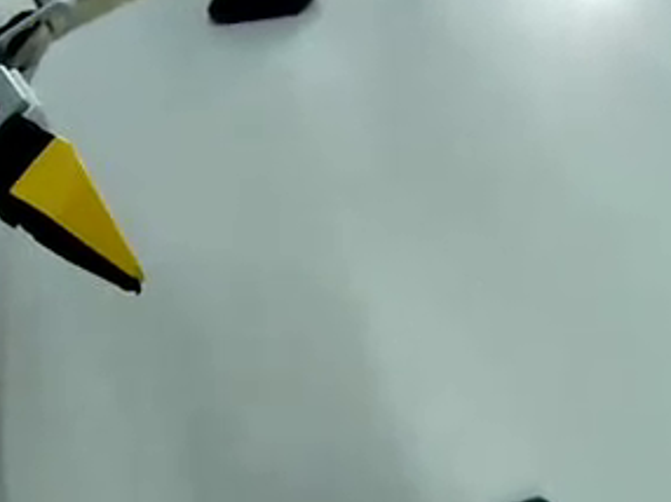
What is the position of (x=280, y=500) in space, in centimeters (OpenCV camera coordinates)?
(-2.5, 9.8, 18.2)

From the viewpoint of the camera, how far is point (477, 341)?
0.208 meters

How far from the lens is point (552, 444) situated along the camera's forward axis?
177 millimetres

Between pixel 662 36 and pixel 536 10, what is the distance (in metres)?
0.115

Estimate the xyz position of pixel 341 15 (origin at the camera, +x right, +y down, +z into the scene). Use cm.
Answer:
(-0.5, -20.2, 39.1)

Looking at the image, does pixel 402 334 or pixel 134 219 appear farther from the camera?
pixel 134 219

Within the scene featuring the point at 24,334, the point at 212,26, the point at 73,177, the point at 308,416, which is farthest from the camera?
the point at 212,26

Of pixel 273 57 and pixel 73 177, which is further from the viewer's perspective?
pixel 273 57

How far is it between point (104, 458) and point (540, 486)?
7.84 inches

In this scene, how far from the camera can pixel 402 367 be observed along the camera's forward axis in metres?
0.207

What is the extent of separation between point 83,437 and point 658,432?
0.891 feet

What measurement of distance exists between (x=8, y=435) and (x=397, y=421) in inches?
8.57

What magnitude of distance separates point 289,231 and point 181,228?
6.5cm

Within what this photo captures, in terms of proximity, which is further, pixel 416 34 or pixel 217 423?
pixel 416 34

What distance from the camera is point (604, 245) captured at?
0.750 ft

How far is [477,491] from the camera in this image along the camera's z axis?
17.1cm

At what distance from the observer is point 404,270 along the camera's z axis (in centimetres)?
23.4

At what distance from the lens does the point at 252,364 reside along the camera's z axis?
0.219 meters

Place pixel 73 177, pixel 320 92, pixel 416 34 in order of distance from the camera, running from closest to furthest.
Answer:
1. pixel 73 177
2. pixel 320 92
3. pixel 416 34

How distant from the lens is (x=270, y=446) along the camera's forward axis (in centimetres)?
19.6

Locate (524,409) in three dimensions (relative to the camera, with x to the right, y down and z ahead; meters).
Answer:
(0.078, 0.064, 0.187)

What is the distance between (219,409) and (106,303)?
9.9 centimetres

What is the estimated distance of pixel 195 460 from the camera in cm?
19.8
